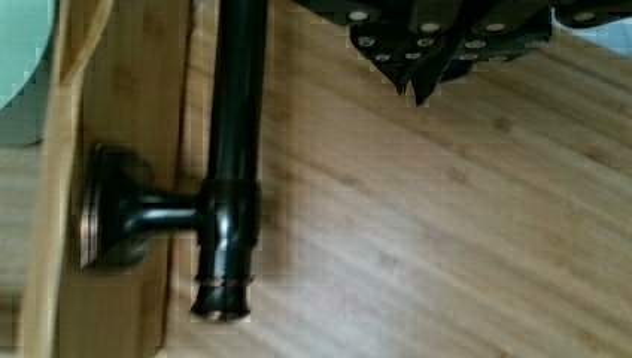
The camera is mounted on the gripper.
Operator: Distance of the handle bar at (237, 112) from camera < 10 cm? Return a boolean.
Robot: false
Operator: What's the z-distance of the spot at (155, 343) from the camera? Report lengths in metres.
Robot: about 0.251 m
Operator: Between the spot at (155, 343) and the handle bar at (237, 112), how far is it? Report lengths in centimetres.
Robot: about 14.1 cm
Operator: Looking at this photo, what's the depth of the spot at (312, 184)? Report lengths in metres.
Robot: about 0.266 m
